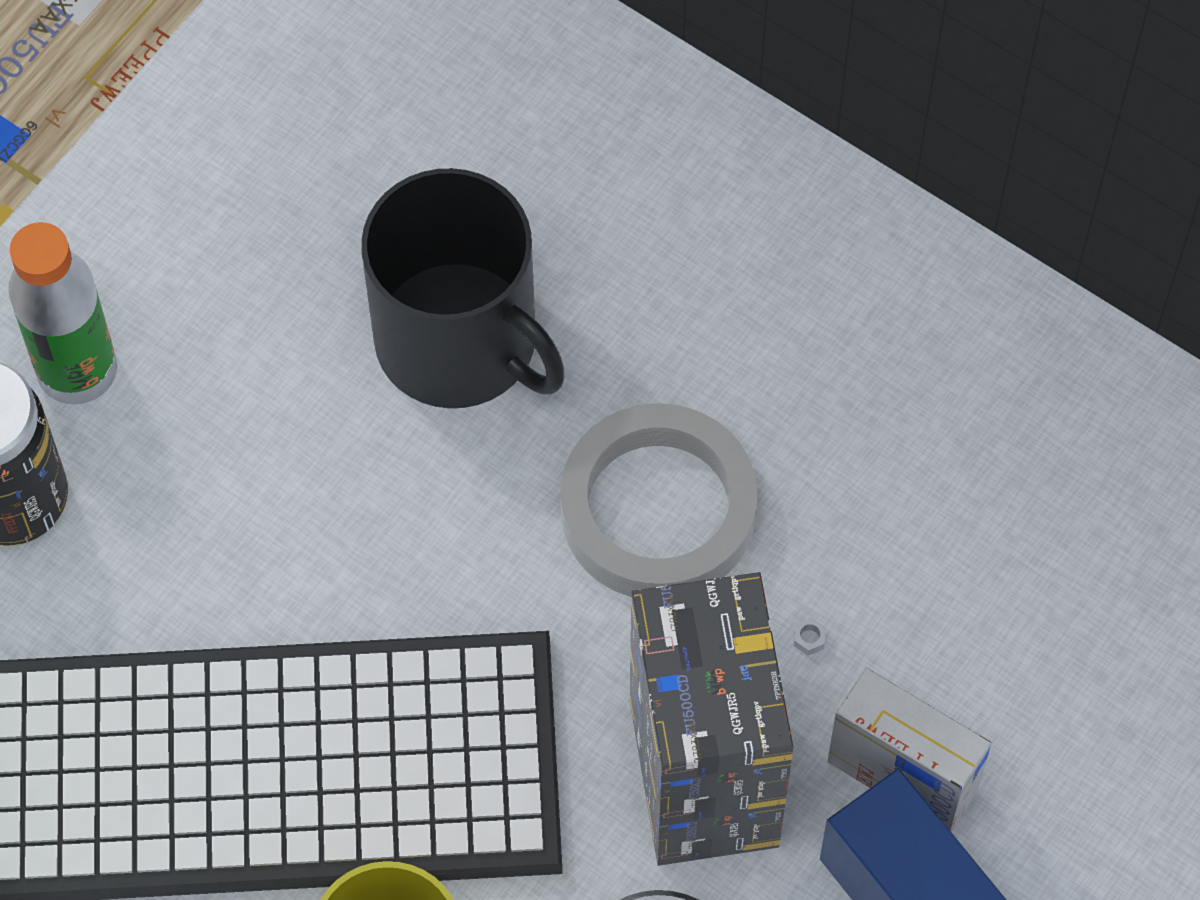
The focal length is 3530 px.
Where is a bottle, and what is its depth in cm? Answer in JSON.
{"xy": [60, 316], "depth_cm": 182.7}
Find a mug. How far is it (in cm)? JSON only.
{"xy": [454, 269], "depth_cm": 194.8}
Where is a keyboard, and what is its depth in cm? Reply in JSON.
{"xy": [277, 766], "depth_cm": 181.5}
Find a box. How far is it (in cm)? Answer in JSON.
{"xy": [709, 718], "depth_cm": 167.8}
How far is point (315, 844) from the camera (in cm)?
179.8
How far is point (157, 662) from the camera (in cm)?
184.2
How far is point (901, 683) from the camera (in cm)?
185.1
